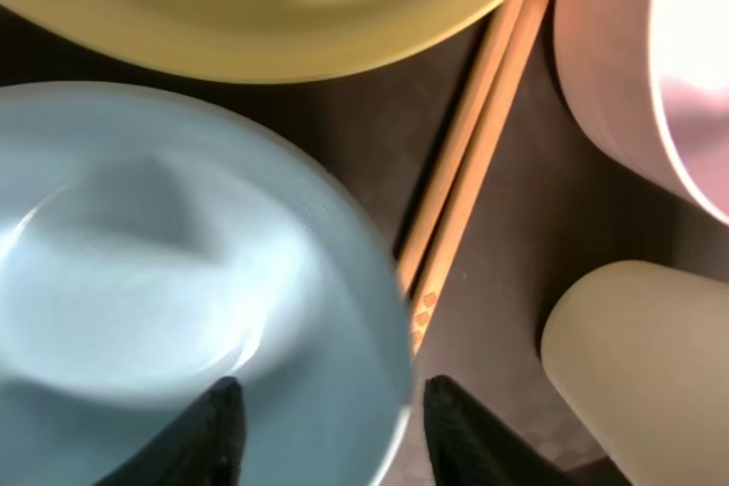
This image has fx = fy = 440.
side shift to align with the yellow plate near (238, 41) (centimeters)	2.1 left
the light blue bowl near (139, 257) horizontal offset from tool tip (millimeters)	53 left
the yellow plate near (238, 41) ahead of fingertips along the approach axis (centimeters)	4.1
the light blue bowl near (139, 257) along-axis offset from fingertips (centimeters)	3.8
